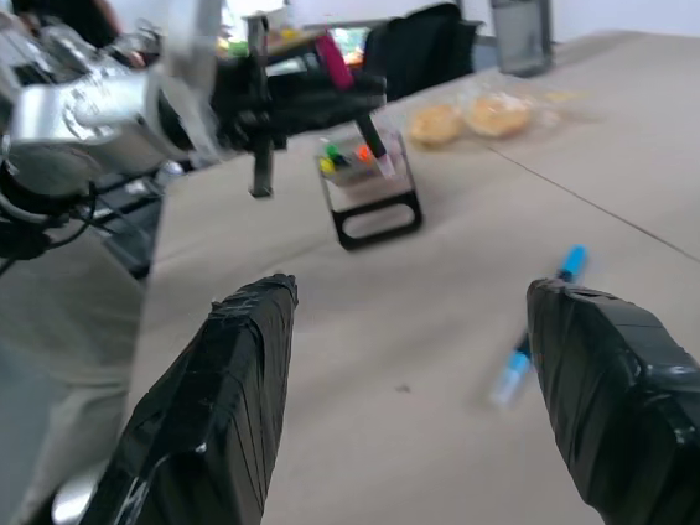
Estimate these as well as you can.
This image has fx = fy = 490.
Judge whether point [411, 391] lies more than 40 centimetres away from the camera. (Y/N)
N
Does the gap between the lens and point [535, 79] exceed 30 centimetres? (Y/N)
Y
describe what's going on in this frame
Two dark gripper fingers reach in from the bottom of the frame over a beige tabletop, and another robot arm extends in from the upper left. A marker, a container of colorful items and some round bread-like items in clear plastic are on the table. The image is fairly blurry.
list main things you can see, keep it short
gripper fingers, robot arm, table, marker, container with colorful items, bagged bread-like items
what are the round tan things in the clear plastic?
They look like bread rolls or buns in a clear plastic bag.
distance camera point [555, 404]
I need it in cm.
8.5
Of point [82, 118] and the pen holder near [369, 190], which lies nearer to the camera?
point [82, 118]
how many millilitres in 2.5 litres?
2500 mL
